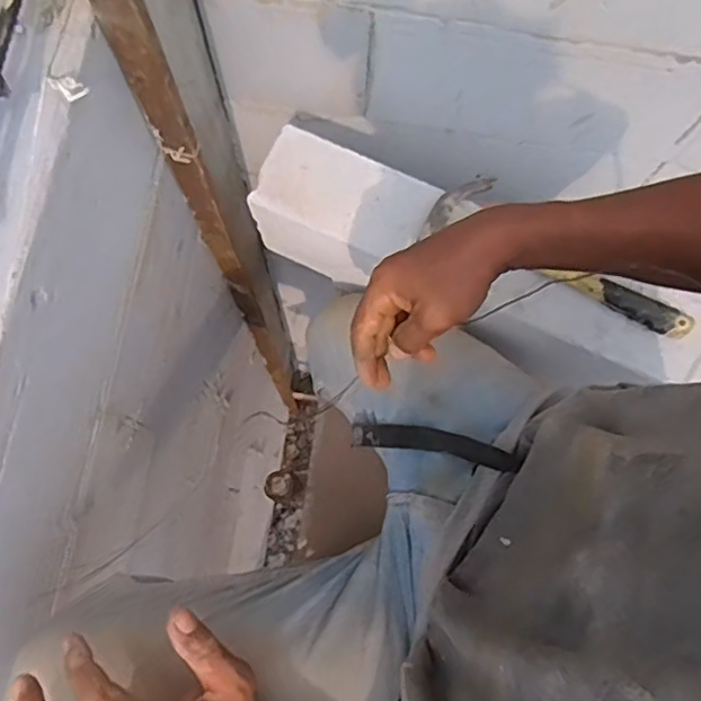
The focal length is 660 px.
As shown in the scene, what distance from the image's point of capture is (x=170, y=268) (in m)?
0.793

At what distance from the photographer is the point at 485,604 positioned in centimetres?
39.6

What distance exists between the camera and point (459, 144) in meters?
0.907

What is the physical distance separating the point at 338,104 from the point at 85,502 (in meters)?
0.567

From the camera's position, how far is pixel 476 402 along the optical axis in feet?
2.038

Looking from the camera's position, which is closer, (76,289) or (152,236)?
(76,289)

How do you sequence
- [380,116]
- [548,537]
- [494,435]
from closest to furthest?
[548,537] < [494,435] < [380,116]

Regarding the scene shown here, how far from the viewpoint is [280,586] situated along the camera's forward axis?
0.521 m

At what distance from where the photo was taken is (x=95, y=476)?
63.8 cm

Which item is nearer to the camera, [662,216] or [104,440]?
[662,216]

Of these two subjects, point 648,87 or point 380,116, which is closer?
point 648,87

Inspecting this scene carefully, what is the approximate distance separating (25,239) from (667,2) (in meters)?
0.608

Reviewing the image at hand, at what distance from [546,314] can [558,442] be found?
252mm

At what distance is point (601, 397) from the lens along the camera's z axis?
430 millimetres

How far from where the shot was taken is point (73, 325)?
0.550 m

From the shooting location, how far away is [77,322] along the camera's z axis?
21.98 inches

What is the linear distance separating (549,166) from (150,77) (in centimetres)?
55.5

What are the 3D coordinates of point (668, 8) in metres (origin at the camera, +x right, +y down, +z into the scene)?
(0.305, -0.327, 0.629)

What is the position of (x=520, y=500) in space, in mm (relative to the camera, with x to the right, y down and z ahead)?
(121, 107, 468)

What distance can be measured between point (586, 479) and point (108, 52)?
48.7 centimetres

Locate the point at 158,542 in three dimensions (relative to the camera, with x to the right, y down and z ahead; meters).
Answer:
(-0.273, 0.273, 0.934)

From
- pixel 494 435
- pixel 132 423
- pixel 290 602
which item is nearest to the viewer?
pixel 290 602

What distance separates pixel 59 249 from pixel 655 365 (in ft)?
1.834
